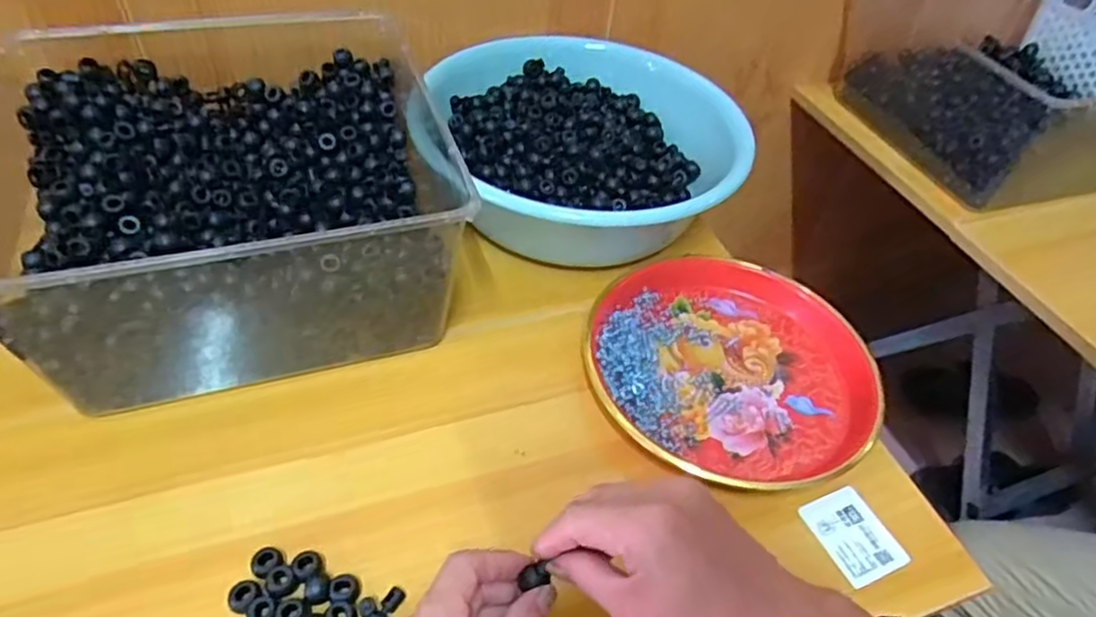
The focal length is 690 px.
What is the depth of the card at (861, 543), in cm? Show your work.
Edge pixels: (823, 495), (885, 576)
Actual size ≈ 6.7 cm
Size in pixels = √((885 − 823)² + (576 − 495)²) = 102 px
Distance from the camera = focal length × actual size / size in pixels = 690 × 6.7 / 102 = 45.3 cm
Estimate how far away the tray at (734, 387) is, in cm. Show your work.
Edge pixels: (587, 376), (881, 378)
Actual size ≈ 22.7 cm
Size in pixels = √((881 − 587)² + (378 − 376)²) = 294 px
Distance from the camera = focal length × actual size / size in pixels = 690 × 22.7 / 294 = 53.3 cm
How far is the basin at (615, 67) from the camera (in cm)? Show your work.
Edge pixels: (440, 115), (746, 117)
Actual size ≈ 28.7 cm
Size in pixels = √((746 − 440)² + (117 − 115)²) = 306 px
Distance from the camera = focal length × actual size / size in pixels = 690 × 28.7 / 306 = 64.7 cm
